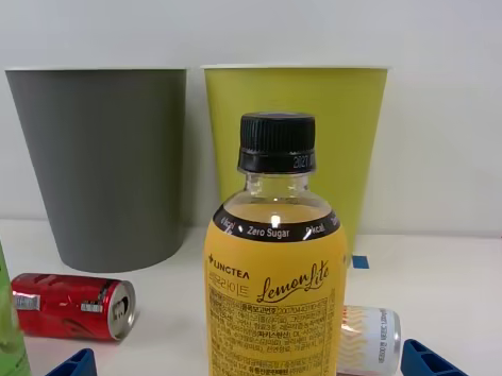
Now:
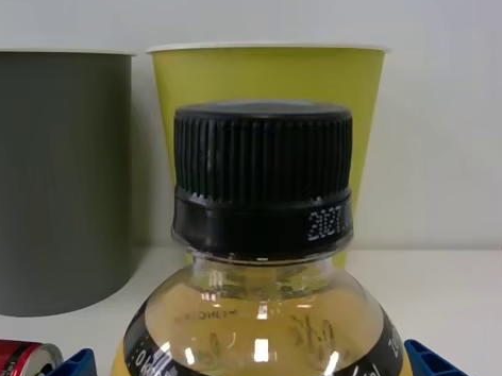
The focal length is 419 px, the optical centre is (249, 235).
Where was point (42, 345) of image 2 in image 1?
[121, 282]
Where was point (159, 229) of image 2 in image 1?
[201, 212]
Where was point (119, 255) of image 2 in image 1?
[171, 229]
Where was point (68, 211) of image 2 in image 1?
[136, 191]
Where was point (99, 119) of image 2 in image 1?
[162, 119]
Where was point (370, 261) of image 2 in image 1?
[380, 244]
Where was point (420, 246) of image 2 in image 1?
[426, 233]
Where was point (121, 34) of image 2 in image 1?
[178, 52]
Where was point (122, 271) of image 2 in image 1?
[173, 242]
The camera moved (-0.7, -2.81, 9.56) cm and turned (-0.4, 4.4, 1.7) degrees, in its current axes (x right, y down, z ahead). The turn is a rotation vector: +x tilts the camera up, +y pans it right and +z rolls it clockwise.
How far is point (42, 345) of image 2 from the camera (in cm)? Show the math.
Match in image 1: (121, 282)
Lens distortion: small
Corrected for the turn = (121, 282) rotated by (0.4, -4.4, -1.7) degrees = (86, 285)
Parallax in y = 285 - 345 = -60 px
Pixels from centre = 285 - 235 = 50 px
Depth = (focal length × move down - pixels from centre × move ahead) / parallax = (419 × (-2.81) - 50 × 9.56) / (-60) = (-1177.39 - 478) / (-60) = -1655.39 / (-60) = 27.6 cm
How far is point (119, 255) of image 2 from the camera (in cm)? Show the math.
Match in image 1: (171, 229)
Lens distortion: small
Corrected for the turn = (171, 229) rotated by (0.4, -4.4, -1.7) degrees = (137, 229)
Parallax in y = 229 - 255 = -26 px
Pixels from centre = 229 - 235 = -6 px
Depth = (focal length × move down - pixels from centre × move ahead) / parallax = (419 × (-2.81) - (-6) × 9.56) / (-26) = (-1177.39 - (-57.36)) / (-26) = -1120.03 / (-26) = 43.1 cm
